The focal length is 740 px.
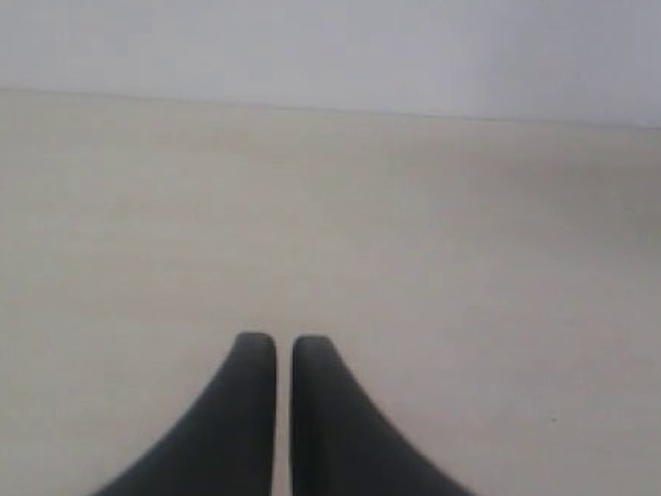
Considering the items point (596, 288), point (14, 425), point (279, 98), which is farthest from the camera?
point (279, 98)

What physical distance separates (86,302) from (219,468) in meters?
0.39

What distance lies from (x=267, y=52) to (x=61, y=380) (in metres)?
0.37

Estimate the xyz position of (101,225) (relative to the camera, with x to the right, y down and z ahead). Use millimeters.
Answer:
(-157, -16, 503)

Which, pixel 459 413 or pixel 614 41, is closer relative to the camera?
pixel 459 413

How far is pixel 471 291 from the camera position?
473mm

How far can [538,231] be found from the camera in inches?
21.26

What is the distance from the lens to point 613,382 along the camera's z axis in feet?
1.36

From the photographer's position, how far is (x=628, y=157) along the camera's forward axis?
0.66 m

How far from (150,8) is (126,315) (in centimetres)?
31.4

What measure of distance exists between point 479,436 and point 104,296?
227mm

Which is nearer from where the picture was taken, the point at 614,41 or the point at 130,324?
the point at 130,324

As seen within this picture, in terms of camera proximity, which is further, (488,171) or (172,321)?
(488,171)

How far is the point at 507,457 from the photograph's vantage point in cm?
36.3

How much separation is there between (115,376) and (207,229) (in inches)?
5.86

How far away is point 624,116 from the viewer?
2.319ft

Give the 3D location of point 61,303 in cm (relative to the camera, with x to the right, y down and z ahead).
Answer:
(-15.8, 3.3, 43.2)

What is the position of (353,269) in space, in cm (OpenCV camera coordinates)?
(1.5, 1.4, 48.4)

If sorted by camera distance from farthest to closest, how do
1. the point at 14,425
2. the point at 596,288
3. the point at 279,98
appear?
the point at 279,98, the point at 596,288, the point at 14,425

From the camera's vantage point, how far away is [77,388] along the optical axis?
1.238 feet

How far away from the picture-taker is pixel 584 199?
1.916 feet

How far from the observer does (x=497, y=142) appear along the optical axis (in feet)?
2.18

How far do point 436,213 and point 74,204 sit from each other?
263 millimetres
